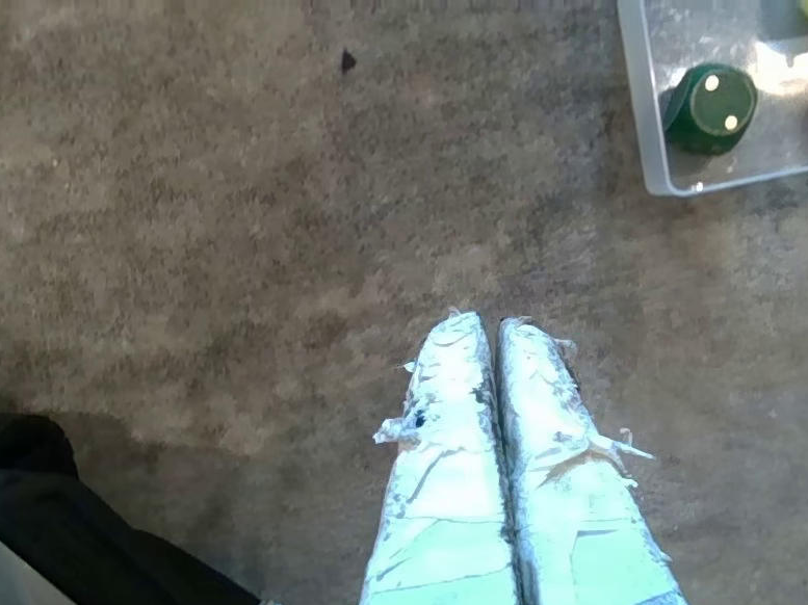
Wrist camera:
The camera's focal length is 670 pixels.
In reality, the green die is 5.8 centimeters wide.
